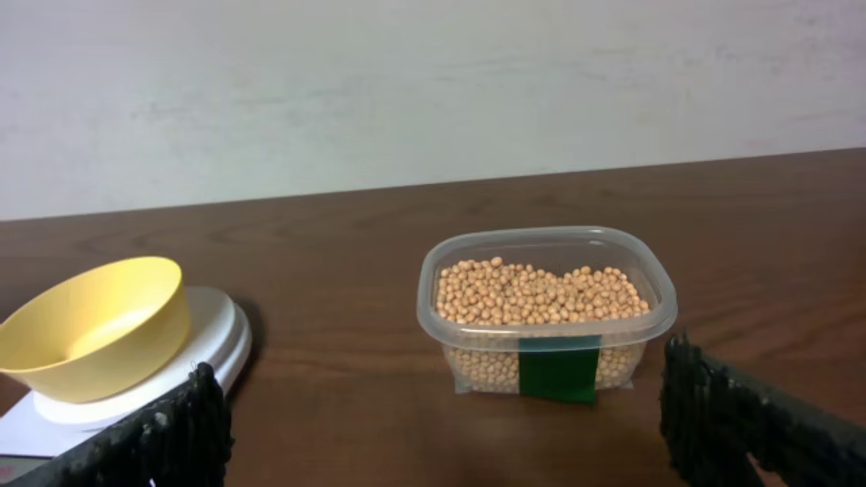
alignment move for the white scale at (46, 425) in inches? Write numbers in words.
Ten inches left and six inches down.
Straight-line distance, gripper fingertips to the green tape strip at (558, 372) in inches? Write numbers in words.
Eight inches.
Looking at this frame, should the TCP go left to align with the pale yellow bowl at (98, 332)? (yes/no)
Yes.
